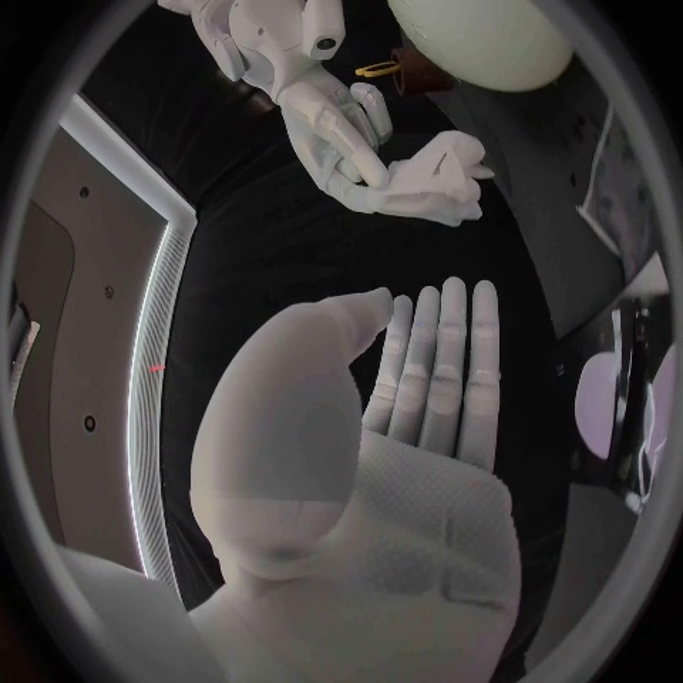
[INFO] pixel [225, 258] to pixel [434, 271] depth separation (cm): 35
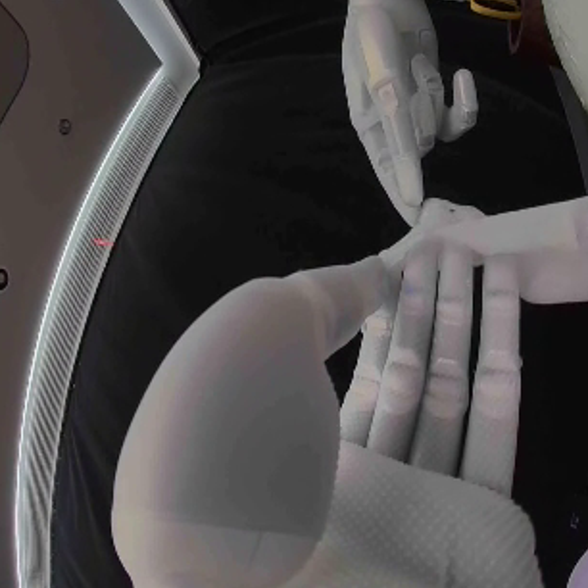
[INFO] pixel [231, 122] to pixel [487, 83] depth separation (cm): 39
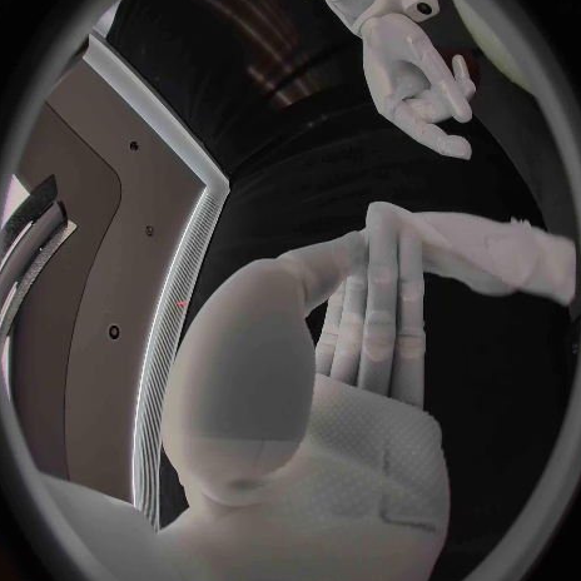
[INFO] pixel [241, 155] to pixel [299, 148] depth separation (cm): 22
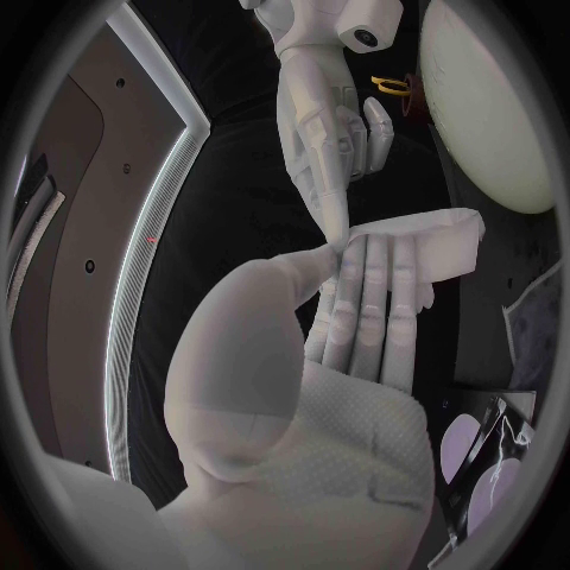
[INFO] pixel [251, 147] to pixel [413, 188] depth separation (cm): 36
